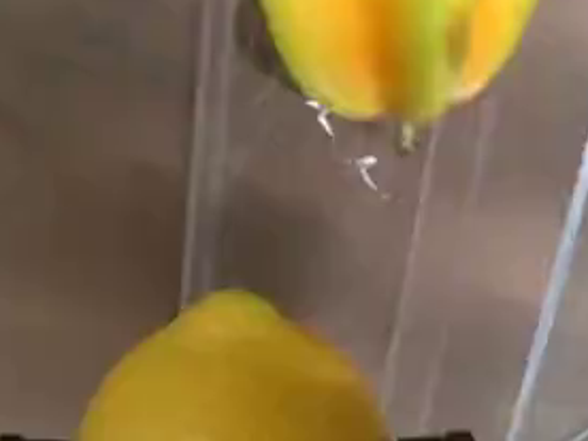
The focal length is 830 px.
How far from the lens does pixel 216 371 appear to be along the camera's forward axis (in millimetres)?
135

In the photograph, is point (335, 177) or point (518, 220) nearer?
point (335, 177)

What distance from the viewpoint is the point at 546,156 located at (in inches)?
10.45

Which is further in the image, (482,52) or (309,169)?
(309,169)

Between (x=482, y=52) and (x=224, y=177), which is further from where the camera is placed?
(x=224, y=177)

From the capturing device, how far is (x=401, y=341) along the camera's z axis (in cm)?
28.2

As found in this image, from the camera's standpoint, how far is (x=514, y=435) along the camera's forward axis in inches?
12.33

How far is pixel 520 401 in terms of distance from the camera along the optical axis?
307mm

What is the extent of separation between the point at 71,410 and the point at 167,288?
5.1cm

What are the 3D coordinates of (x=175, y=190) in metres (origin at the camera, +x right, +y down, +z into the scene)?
(-0.034, -0.009, 0.238)

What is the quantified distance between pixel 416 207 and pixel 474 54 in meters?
0.079

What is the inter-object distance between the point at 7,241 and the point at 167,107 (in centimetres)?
5.9

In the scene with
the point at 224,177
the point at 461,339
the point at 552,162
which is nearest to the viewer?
the point at 224,177

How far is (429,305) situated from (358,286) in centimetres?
2.8

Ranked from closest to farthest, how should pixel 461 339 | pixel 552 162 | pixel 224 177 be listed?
pixel 224 177
pixel 552 162
pixel 461 339

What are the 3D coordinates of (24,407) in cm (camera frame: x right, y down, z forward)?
(-8.3, 5.8, 25.5)

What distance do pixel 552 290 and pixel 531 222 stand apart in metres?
0.030

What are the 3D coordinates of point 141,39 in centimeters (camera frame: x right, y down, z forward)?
(-4.0, -4.8, 21.7)

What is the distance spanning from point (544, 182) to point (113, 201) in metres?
0.138

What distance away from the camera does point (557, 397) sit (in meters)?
0.310

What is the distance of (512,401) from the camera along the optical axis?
306 millimetres

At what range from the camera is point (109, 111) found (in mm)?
224

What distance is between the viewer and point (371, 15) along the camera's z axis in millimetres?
175
